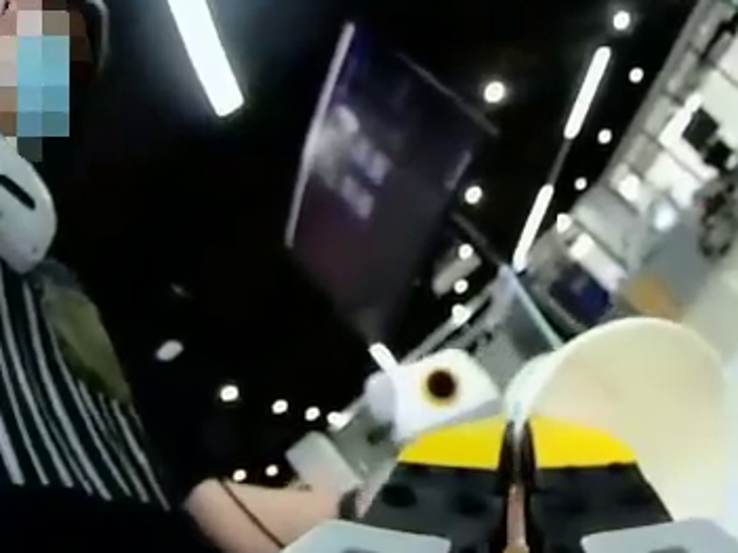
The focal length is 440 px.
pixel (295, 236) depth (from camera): 107 cm
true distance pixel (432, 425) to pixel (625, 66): 534 cm
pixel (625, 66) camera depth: 408 cm
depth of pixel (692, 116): 364 cm
